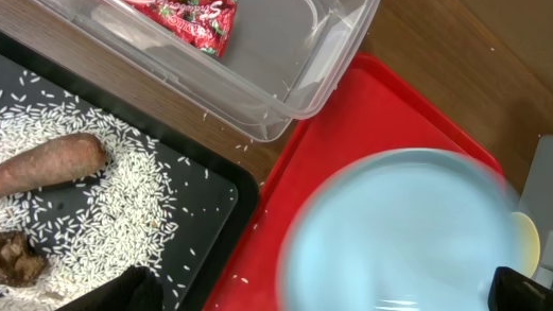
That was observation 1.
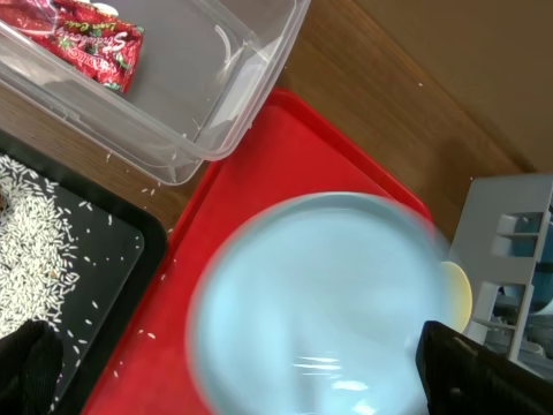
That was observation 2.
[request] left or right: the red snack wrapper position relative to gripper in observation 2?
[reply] Left
